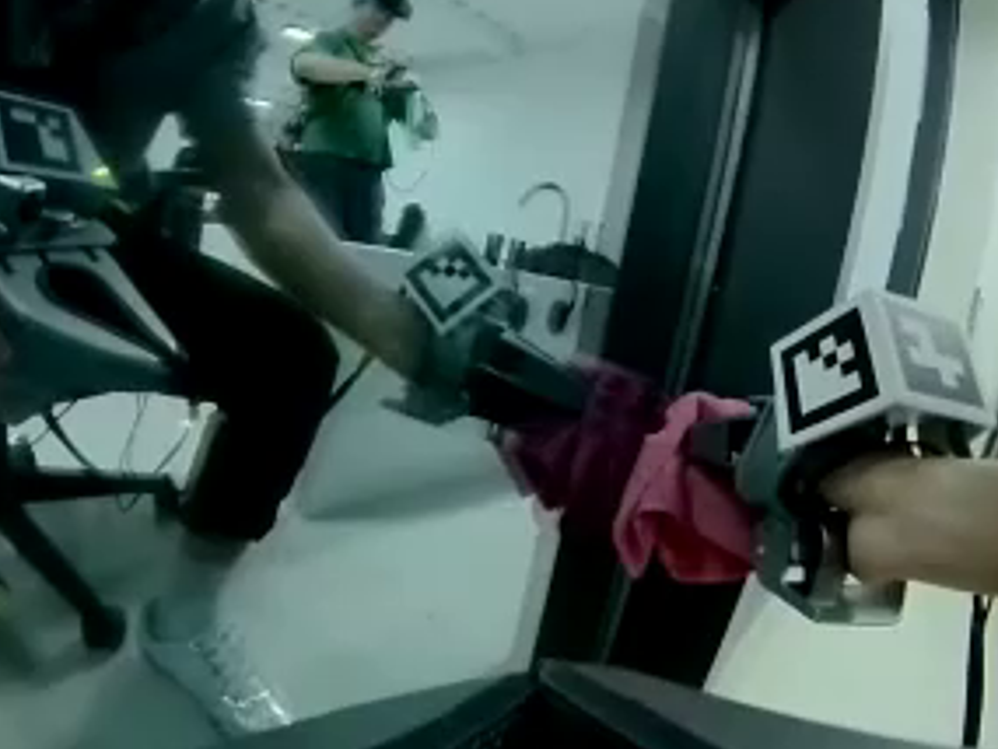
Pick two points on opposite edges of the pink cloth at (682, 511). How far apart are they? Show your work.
Physical size ≈ 12.8 cm
Edge pixels: (682, 400), (682, 579)
Size in pixels = 579 - 400 = 179 px
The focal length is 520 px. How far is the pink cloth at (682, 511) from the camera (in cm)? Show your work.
Distance from the camera = focal length × physical size / size in pixels = 520 × 12.8 / 179 = 37.2 cm
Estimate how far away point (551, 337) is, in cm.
150.3
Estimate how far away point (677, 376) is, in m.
0.448
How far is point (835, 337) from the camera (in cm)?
23.3
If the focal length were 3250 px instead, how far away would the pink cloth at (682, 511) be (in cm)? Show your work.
Distance from the camera = focal length × physical size / size in pixels = 3250 × 12.8 / 179 = 232.4 cm
